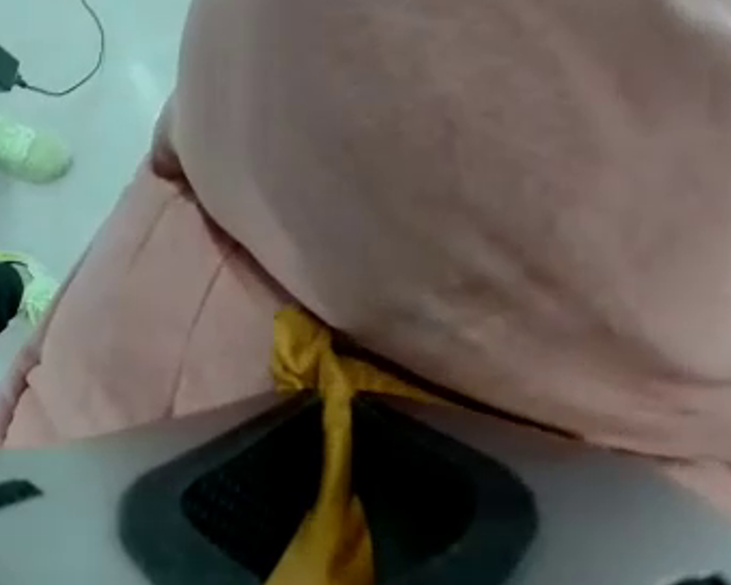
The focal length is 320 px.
Does the spot at (451, 447) or the spot at (160, 18) sit farther from the camera?
spot at (160, 18)
am i right that the spot at (177, 456) is further from camera than the spot at (145, 52)
Yes or no?
no
Quick one: depth of the spot at (98, 7)? I need it in cm. No need to be exact. Leave out the unit.
49
What is the depth value of the spot at (111, 67)? I need it in cm. No need to be exact. Leave out the unit.
53
So how far away from us is the spot at (475, 458) in this picture? I need it in cm. No need to be exact. Leave out the unit.
7
